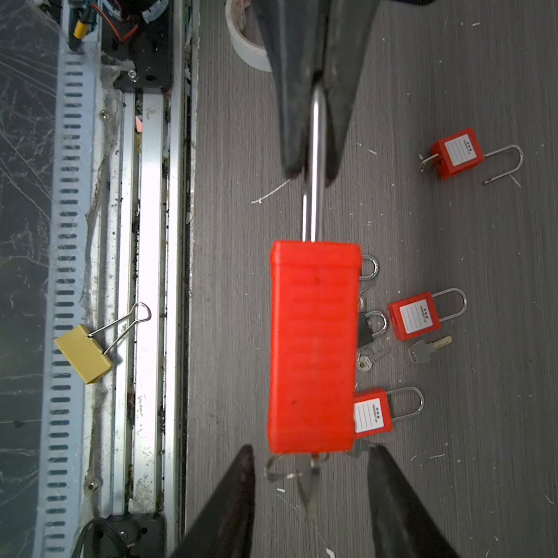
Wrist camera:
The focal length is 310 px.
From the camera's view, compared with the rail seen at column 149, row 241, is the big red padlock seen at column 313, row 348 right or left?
right

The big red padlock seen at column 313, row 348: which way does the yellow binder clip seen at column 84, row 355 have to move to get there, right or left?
right

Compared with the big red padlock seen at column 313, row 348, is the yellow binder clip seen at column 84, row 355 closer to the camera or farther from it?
farther

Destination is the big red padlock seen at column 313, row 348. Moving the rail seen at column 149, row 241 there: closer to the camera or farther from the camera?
closer

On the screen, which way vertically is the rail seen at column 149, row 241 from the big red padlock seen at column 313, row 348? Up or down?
up

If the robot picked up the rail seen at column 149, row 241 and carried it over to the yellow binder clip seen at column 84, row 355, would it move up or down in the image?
down

